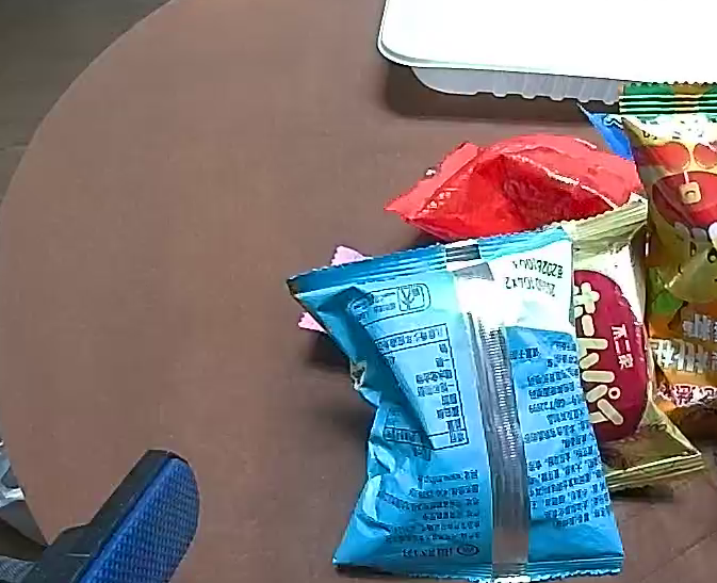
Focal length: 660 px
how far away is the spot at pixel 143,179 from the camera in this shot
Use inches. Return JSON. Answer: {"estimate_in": 13.5}
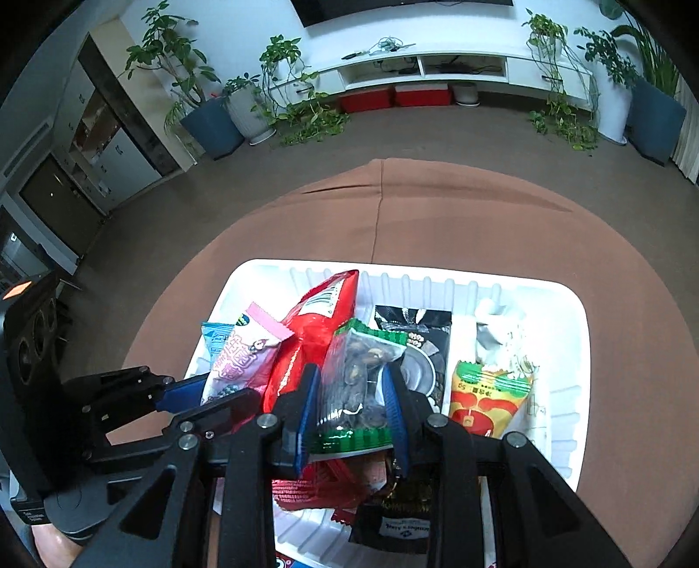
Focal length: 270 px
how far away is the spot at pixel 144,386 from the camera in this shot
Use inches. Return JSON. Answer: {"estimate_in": 5.1}
